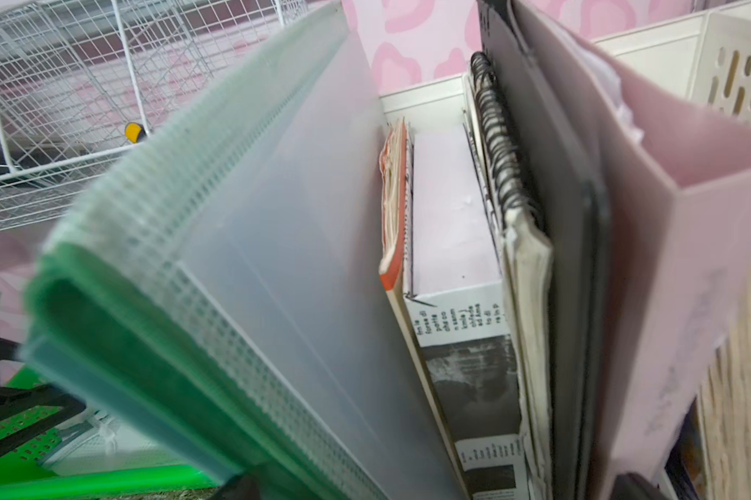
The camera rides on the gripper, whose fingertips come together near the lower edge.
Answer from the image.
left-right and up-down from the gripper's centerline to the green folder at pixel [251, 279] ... 3.7 cm left and 5.7 cm up
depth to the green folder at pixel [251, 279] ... 7.4 cm
